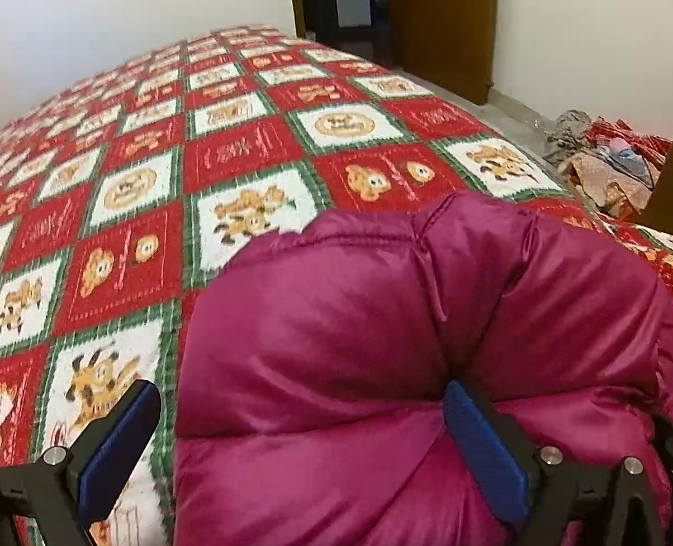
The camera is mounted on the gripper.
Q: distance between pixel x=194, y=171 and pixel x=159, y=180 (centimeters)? 3.3
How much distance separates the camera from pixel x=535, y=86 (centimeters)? 155.4
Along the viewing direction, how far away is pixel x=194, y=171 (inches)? 10.1
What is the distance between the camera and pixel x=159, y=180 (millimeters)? 255
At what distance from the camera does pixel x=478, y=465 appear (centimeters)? 8.0
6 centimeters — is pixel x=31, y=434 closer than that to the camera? No
